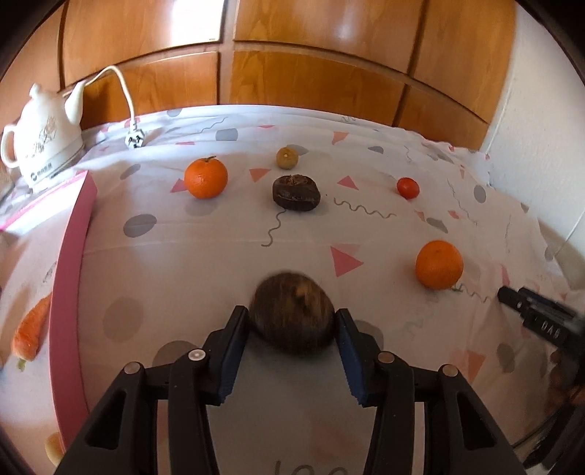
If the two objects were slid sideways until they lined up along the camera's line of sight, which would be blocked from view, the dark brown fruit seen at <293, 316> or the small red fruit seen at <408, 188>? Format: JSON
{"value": "the small red fruit"}

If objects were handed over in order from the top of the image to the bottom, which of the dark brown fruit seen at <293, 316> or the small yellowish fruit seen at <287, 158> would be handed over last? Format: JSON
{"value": "the dark brown fruit"}

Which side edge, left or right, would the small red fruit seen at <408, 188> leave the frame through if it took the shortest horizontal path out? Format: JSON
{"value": "right"}

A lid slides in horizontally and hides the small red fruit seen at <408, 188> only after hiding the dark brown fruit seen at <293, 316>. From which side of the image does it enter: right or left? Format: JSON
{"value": "left"}

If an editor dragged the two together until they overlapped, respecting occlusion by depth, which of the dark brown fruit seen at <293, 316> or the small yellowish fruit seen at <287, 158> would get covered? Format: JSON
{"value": "the small yellowish fruit"}

